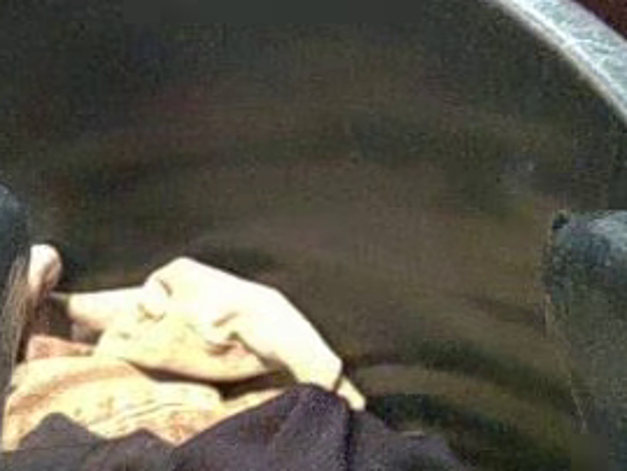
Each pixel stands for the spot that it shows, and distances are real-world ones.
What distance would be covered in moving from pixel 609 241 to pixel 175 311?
0.24 m

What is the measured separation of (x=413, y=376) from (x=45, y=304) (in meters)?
0.14

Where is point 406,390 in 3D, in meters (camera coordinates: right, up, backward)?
(0.027, -0.047, -0.301)

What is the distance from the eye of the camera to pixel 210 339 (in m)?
0.31

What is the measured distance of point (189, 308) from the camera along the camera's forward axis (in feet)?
1.05

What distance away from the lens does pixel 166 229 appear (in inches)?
13.08

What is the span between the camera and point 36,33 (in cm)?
27.0

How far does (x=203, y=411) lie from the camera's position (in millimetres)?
285

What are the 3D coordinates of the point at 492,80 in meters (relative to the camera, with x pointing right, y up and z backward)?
(0.036, 0.032, -0.196)

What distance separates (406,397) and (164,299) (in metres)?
0.09

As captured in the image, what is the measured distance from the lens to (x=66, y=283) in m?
0.36

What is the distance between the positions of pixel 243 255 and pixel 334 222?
45 mm

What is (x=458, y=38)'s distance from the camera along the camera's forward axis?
0.20 m

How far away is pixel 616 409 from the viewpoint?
0.10 m

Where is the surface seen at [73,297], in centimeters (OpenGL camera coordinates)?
(-9.1, -2.3, -35.5)

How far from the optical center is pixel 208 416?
0.28 metres

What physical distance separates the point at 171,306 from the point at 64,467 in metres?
0.08
